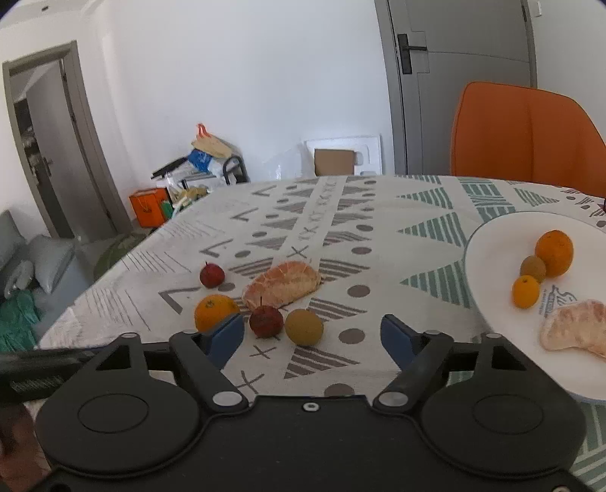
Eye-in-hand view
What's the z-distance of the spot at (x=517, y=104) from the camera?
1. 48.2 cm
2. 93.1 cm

1

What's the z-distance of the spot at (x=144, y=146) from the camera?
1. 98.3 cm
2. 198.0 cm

2

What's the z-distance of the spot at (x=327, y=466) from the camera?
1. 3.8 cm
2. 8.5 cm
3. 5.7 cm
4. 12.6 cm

1

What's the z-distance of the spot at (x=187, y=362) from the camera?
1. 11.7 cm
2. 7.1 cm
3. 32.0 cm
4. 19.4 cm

2

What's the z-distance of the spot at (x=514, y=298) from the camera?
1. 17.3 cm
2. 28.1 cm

1

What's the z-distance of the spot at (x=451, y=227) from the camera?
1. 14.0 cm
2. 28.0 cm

2

